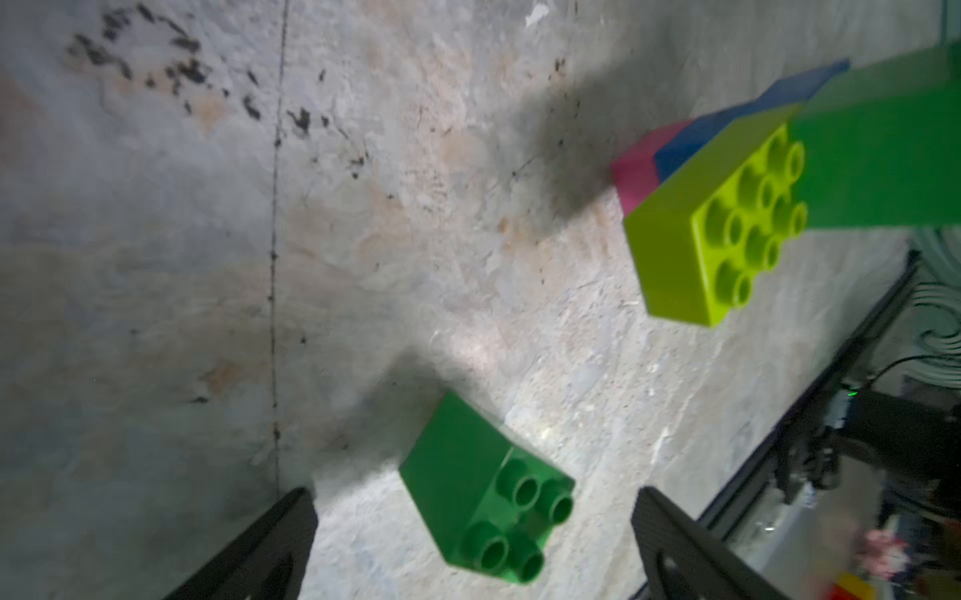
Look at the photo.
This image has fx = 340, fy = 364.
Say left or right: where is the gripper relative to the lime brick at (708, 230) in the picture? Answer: left
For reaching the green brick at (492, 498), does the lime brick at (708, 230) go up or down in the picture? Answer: down
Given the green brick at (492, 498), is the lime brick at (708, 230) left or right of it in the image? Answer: right
